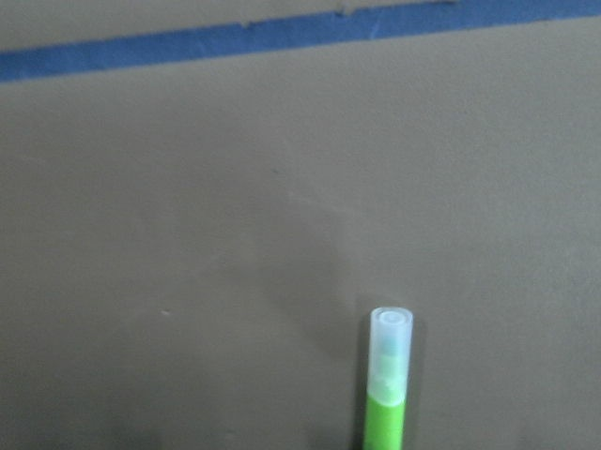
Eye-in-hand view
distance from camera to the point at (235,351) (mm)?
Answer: About 159 mm
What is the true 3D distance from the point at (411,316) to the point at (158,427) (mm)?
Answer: About 108 mm
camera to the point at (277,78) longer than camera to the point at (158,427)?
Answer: No
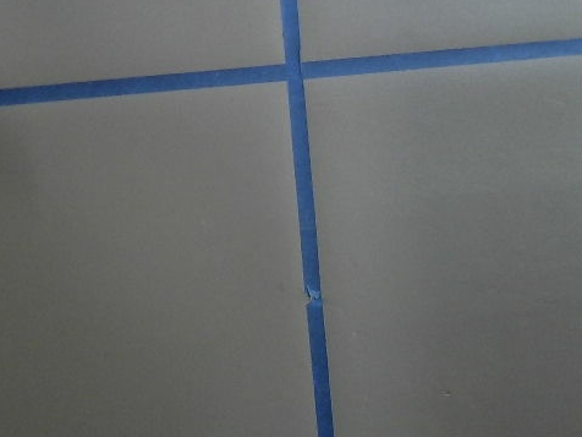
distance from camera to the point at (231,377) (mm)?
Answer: About 352 mm
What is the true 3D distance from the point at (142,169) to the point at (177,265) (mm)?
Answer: About 61 mm
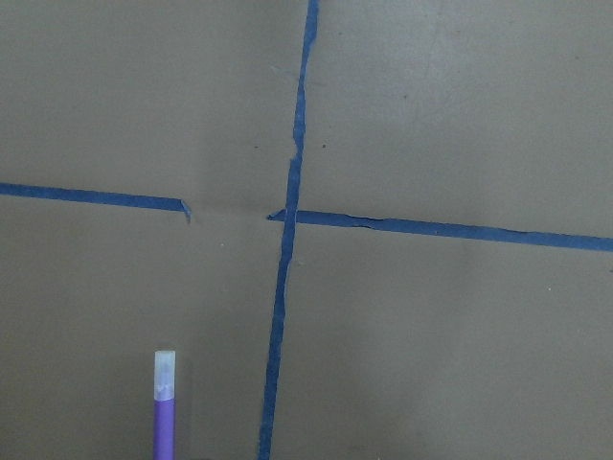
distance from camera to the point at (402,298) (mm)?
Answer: About 340 mm
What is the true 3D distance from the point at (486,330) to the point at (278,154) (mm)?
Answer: About 209 mm
